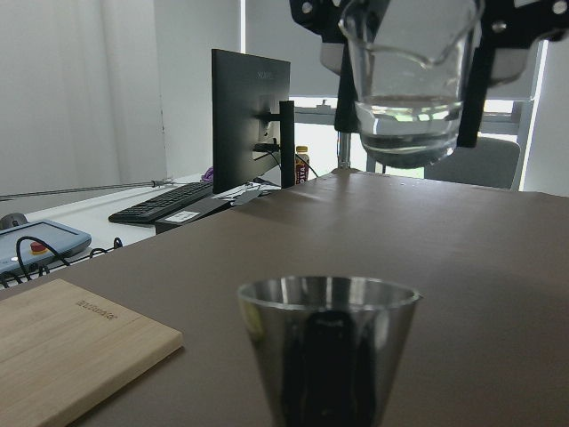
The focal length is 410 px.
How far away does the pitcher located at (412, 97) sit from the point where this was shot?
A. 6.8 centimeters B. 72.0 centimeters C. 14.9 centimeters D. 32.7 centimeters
C.

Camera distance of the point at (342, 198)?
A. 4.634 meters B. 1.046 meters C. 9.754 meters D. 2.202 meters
B.

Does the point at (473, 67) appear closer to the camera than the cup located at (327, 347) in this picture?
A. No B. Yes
A.

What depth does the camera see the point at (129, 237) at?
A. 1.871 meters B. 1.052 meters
B.

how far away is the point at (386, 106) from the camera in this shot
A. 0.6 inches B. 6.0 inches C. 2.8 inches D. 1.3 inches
B.

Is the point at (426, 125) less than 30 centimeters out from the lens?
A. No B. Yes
B.

